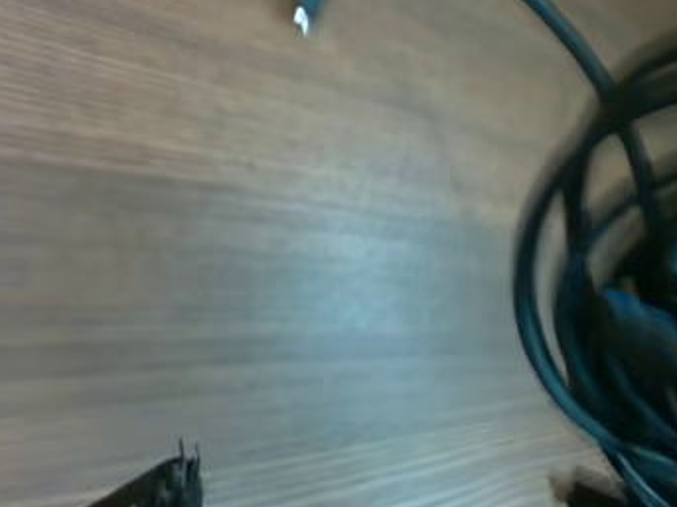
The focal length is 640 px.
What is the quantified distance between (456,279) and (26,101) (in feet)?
0.76

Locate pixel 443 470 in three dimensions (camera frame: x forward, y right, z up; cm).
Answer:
(38.4, 6.4, -13.3)

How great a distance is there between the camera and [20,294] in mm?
246

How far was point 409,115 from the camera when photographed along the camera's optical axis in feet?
1.12

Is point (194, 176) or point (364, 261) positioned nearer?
point (194, 176)

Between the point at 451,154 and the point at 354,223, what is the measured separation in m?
0.08

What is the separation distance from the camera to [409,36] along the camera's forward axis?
33.5 cm

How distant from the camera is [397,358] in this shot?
354mm

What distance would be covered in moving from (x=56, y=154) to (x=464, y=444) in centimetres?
27.8

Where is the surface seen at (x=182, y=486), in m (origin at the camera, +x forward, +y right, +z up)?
(0.093, -0.021, -0.032)

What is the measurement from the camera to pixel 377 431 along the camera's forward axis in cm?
35.0

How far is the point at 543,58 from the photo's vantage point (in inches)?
15.85

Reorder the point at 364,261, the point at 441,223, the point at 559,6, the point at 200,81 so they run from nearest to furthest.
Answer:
the point at 200,81 → the point at 364,261 → the point at 441,223 → the point at 559,6

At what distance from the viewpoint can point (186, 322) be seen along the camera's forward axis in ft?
0.92

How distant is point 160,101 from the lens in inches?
10.48

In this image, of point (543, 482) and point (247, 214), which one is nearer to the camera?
point (247, 214)

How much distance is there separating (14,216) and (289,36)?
0.437ft

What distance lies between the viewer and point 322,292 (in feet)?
1.05

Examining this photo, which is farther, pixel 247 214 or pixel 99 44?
pixel 247 214

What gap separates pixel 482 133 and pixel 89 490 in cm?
26.8

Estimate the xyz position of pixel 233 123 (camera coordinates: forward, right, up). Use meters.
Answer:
(0.285, -0.043, 0.055)

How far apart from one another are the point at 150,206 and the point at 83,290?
0.132 ft

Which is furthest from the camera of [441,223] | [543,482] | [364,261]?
[543,482]
